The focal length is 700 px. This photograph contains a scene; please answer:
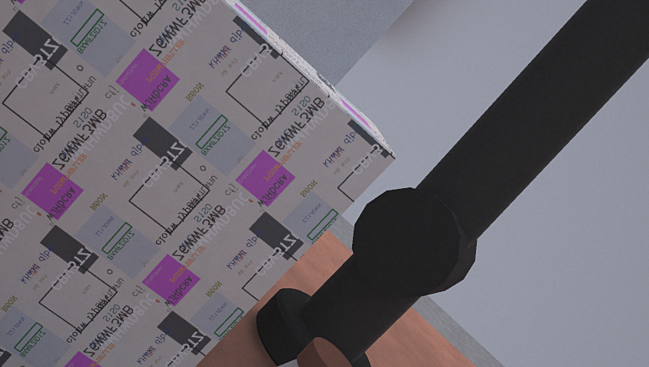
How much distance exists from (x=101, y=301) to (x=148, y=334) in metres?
0.023

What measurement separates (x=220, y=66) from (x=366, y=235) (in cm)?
35.0

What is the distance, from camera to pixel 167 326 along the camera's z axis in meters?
0.288

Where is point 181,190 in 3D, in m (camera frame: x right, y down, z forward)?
(-0.055, 0.003, 0.270)

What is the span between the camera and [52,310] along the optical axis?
0.923 feet

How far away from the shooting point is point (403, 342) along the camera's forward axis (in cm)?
93.7

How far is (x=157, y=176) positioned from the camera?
268 millimetres

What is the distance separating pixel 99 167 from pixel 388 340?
2.240 ft

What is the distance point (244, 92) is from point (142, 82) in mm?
37

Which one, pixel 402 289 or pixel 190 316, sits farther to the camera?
pixel 402 289

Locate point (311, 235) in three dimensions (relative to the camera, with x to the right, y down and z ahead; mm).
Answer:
(-5, 21, 281)

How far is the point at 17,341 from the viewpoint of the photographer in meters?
0.284

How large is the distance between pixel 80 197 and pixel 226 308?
0.240 feet

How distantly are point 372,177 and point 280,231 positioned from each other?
42 mm

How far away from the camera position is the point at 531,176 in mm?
586

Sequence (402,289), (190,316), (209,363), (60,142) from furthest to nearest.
(402,289) → (209,363) → (190,316) → (60,142)

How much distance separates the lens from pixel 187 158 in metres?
0.267

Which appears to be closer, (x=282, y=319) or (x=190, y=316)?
(x=190, y=316)

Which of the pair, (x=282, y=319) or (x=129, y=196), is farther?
(x=282, y=319)

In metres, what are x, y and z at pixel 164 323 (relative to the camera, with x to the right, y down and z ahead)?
(-0.066, 0.058, 0.287)

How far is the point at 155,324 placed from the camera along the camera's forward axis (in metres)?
0.287

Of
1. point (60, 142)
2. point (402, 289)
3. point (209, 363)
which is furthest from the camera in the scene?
point (402, 289)

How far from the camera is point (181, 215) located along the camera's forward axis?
273 mm
